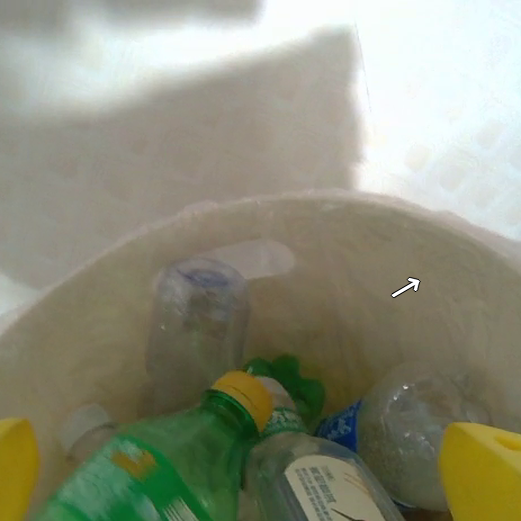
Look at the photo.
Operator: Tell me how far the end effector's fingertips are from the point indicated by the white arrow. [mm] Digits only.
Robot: 144
